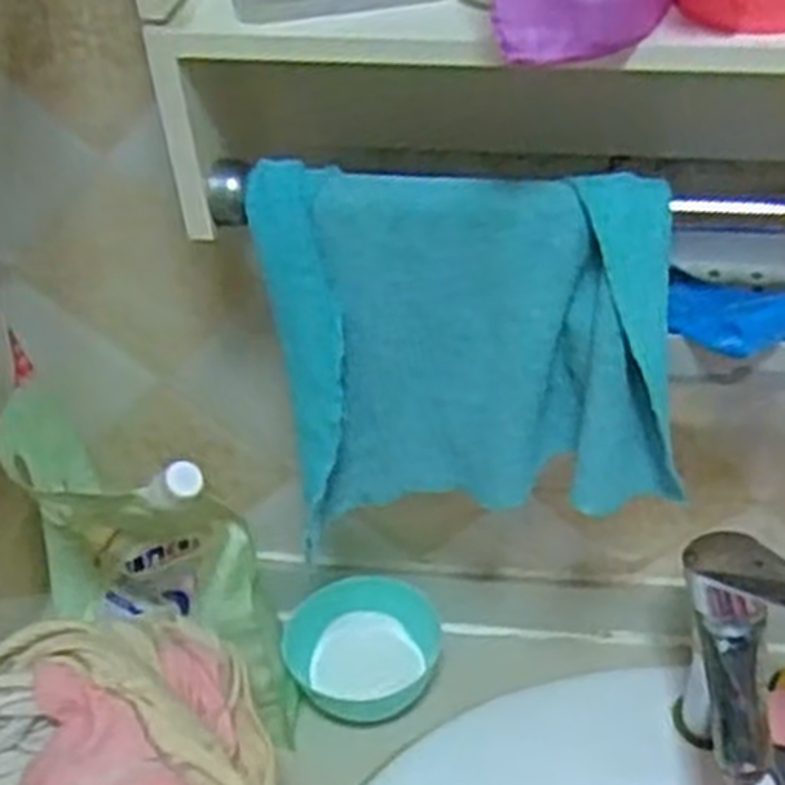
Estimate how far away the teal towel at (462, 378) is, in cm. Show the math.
Endpoints: (249, 234), (671, 234)
Actual span: about 20.5 cm
Span in pixels = 671 - 249 = 422 px
Focal length: about 1200 px
Distance = focal length * actual span / span in pixels = 1200 * 20.5 / 422 = 58.3 cm
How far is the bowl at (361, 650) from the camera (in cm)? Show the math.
Endpoints: (281, 650), (442, 650)
Actual span: about 10.9 cm
Span in pixels = 442 - 281 = 161 px
Distance = focal length * actual span / span in pixels = 1200 * 10.9 / 161 = 81.2 cm
